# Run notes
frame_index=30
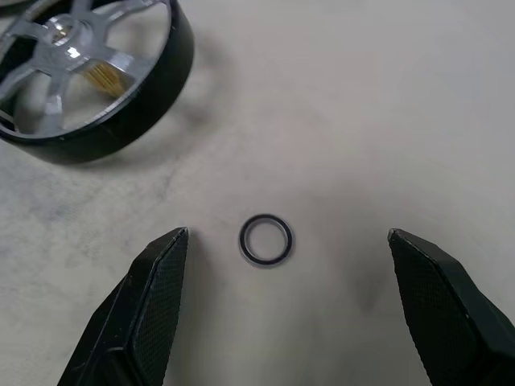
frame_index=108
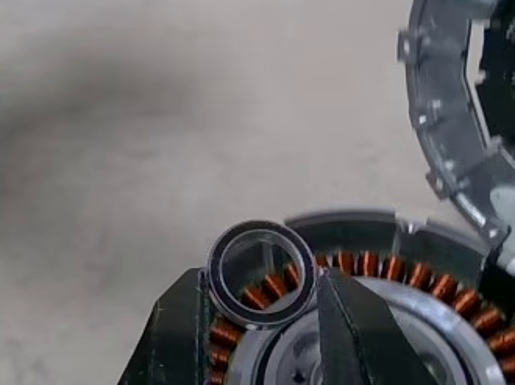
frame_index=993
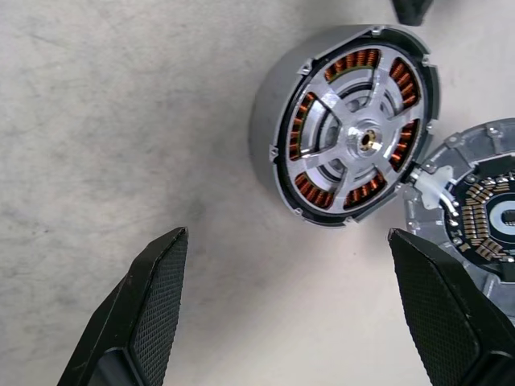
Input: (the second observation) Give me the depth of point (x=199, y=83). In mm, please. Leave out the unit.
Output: 224
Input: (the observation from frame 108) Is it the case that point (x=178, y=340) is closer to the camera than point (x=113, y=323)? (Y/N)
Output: Y.
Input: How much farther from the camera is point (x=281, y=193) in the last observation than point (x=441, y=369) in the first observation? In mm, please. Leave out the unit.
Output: 54
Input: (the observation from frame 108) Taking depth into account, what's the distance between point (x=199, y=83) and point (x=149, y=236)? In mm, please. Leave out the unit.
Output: 70
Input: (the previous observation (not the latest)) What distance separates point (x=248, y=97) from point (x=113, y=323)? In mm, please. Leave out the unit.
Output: 95
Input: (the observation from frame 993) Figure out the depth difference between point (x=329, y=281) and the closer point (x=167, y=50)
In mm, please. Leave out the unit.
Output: 82
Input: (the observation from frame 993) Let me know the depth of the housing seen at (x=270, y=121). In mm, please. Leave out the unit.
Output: 119
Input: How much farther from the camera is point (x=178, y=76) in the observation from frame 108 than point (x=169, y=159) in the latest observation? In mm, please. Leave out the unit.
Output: 104
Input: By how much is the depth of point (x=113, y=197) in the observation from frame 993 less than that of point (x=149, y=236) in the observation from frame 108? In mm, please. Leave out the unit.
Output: 59
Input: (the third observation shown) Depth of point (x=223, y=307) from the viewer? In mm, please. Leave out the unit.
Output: 163
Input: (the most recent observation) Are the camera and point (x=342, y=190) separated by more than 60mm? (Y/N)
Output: Y.
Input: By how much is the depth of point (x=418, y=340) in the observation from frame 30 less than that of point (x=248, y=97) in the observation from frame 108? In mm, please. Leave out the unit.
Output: 134
